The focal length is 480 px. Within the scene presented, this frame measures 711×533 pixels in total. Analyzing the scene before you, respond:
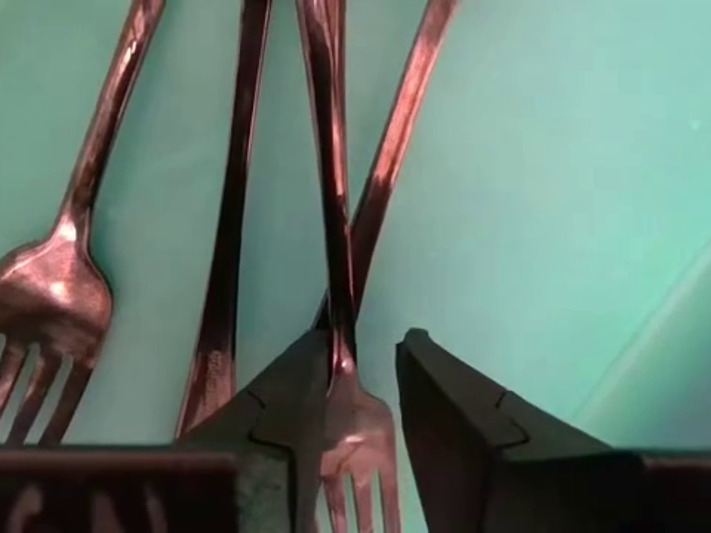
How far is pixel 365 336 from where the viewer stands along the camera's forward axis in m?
0.12

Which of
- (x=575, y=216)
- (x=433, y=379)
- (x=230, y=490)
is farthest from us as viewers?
(x=575, y=216)

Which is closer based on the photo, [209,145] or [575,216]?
[209,145]

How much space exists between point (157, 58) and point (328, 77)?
34 millimetres

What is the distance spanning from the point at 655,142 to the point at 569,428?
0.09m

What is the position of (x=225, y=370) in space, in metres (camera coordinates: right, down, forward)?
(-0.030, 0.024, 0.108)

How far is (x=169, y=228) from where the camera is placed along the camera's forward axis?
0.10 m

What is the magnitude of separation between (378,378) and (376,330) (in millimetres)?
12

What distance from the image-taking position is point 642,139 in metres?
0.12

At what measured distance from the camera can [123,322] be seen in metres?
0.10

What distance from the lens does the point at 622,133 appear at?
0.396 feet

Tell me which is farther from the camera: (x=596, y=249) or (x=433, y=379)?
(x=596, y=249)

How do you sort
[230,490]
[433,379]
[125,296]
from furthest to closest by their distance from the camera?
[125,296], [433,379], [230,490]

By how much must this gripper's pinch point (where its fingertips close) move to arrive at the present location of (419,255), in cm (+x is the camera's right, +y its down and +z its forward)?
(1.4, -2.2, 0.6)

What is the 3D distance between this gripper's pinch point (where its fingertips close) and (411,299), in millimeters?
18

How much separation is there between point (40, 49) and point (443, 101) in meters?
0.08

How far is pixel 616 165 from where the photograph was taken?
0.403 ft

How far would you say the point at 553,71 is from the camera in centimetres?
11.3

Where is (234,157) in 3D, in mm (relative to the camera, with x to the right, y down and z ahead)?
(-25, -23, 98)

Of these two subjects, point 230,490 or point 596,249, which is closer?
point 230,490

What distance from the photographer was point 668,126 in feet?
0.40

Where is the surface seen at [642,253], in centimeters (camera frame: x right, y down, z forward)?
(7.4, -0.3, 13.1)

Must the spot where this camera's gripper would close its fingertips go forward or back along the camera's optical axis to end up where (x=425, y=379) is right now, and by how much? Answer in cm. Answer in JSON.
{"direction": "back", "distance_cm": 2.4}

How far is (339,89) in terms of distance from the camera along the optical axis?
0.325 feet

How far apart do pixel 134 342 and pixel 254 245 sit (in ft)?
0.11

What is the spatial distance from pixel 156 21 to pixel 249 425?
0.252 feet

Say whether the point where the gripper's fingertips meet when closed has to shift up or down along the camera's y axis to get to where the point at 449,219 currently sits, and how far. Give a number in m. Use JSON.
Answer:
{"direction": "up", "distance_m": 0.030}
